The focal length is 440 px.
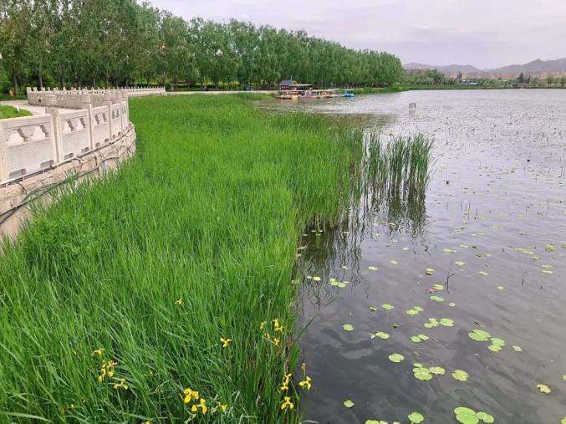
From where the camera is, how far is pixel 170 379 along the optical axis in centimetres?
255

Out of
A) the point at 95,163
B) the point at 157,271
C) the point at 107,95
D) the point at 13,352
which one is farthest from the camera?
the point at 107,95

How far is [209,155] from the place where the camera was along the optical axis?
8.94 metres

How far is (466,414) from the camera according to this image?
355 cm

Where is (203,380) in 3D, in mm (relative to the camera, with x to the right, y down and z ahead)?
(-479, 1013, 2631)

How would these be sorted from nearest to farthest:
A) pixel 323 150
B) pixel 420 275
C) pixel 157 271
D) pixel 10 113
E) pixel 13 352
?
1. pixel 13 352
2. pixel 157 271
3. pixel 420 275
4. pixel 323 150
5. pixel 10 113

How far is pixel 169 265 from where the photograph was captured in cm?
383

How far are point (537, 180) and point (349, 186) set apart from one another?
6.17 meters

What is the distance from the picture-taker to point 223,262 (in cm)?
404

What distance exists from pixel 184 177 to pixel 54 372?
493cm

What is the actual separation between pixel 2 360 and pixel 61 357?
0.44m

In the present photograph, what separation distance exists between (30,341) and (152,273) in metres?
0.99

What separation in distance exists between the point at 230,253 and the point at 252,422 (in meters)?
1.86

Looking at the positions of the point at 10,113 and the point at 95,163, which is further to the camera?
the point at 10,113

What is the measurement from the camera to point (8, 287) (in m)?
3.58

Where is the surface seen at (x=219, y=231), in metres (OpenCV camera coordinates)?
(-0.74, 0.22, 5.07)

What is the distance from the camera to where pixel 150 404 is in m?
2.51

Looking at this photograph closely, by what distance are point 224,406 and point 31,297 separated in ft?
6.51

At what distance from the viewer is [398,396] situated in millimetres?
3787

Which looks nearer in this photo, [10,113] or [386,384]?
[386,384]

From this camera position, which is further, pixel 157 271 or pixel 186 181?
pixel 186 181

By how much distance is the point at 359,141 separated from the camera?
11727 millimetres

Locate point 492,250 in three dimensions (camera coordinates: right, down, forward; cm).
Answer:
(338, 62, 703)
